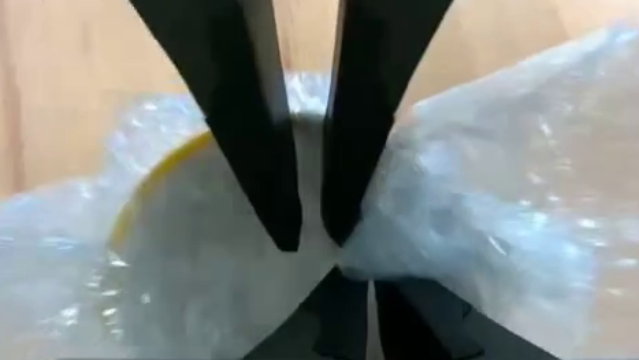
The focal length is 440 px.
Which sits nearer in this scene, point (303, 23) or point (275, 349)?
point (275, 349)

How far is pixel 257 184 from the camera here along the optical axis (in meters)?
0.082

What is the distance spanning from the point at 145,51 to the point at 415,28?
175mm

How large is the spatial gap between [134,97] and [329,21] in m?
0.093

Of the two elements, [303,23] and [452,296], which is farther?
[303,23]

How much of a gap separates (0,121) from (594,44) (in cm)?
26.9

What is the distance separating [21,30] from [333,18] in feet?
0.468

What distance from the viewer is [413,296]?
78 mm

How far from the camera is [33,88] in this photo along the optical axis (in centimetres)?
20.6

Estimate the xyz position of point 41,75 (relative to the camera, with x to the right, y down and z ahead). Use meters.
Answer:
(-0.125, -0.047, 0.207)

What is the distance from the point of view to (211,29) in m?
0.061

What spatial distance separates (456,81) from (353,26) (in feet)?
0.482

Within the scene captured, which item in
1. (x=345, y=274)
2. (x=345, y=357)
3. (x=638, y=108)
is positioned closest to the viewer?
(x=345, y=357)

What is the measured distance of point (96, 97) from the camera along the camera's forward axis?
8.03 inches

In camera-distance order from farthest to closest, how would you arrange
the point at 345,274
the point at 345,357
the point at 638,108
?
the point at 638,108 > the point at 345,274 > the point at 345,357

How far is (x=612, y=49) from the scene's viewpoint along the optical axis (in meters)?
0.196

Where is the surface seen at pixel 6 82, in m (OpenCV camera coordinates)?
(-0.140, -0.043, 0.207)

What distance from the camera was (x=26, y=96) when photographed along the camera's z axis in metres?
0.206

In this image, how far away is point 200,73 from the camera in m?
0.064

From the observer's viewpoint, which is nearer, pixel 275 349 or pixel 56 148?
pixel 275 349

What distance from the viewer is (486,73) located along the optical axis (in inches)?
7.72

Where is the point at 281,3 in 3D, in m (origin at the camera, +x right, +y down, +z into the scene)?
(-0.017, -0.080, 0.207)

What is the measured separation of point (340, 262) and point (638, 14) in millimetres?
199
